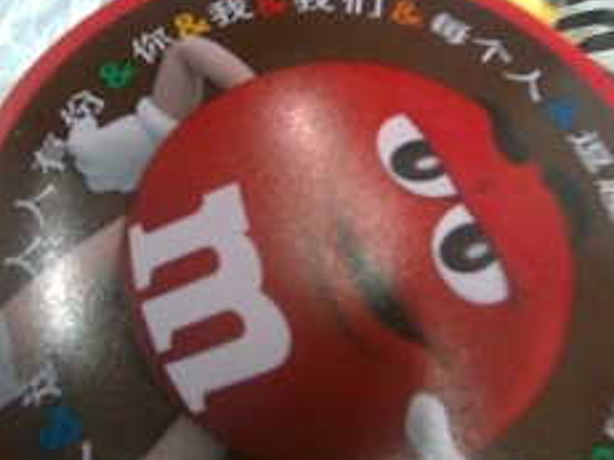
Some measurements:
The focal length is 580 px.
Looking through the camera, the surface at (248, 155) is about 0.045 m away.
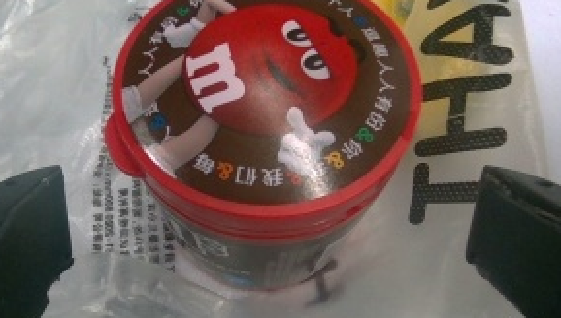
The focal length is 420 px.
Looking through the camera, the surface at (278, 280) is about 0.118 m away.
